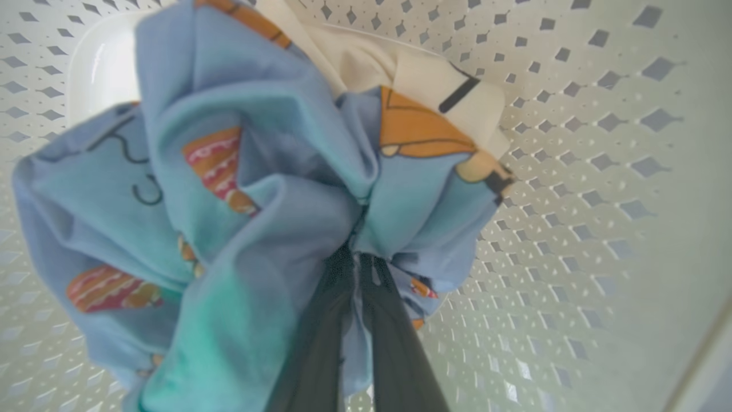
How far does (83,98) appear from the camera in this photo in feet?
0.528

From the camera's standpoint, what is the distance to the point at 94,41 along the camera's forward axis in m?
0.136

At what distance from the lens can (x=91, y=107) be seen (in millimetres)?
167

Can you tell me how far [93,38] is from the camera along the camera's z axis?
0.439 feet

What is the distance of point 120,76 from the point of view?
162 mm

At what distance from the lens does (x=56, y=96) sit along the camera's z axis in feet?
0.486

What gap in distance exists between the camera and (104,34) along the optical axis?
13.4cm
